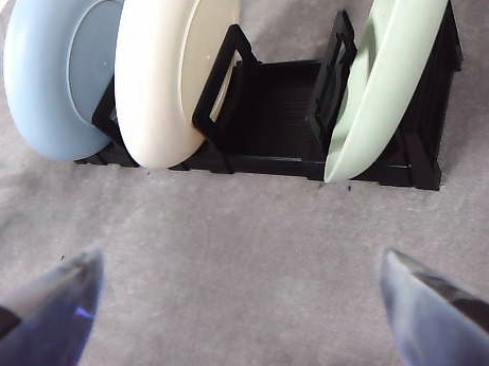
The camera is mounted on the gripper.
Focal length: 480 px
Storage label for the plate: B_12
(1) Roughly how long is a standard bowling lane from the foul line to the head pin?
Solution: About 18 metres (60 feet)
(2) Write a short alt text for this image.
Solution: Pastel dishes standing in a rack, seen from a gripper's camera.
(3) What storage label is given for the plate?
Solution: B_12
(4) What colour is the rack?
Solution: The rack is black.
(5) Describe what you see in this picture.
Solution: Three pastel plates, one blue, one cream and one green, stand upright in a black rack on a mottled grey surface. The blurry tips of a gripper show at the bottom left and bottom right corners.
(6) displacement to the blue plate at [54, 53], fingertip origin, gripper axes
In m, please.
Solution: 0.15 metres to the left, 0.02 metres up and 0.29 metres forward
